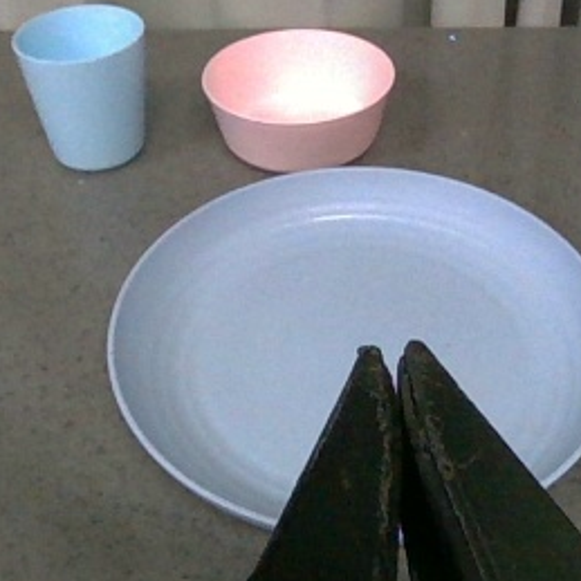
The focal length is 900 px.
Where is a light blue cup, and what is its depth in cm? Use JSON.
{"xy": [102, 84], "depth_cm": 51.9}
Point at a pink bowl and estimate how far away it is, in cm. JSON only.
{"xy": [297, 95], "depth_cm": 61.6}
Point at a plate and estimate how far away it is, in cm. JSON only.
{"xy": [241, 319], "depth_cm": 43.6}
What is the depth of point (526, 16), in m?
0.723
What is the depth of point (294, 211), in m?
0.489
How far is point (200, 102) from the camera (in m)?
0.636
